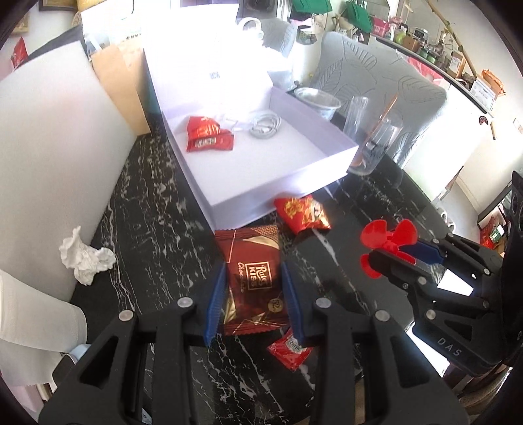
Would a line sliding down from the top of the photo reach the ketchup sachet near <289, 348> before the crumpled tissue? no
Which half of the photo would a careless crop have to discard to lose the crumpled tissue, left or right? left
Turn this photo 90° to the right: does the ketchup sachet near <289, 348> end up above or below the crumpled tissue? below
If detections are sorted by top-left-origin y in ascending order, which comes first, the crumpled tissue or the ketchup sachet near <289, 348>? the crumpled tissue
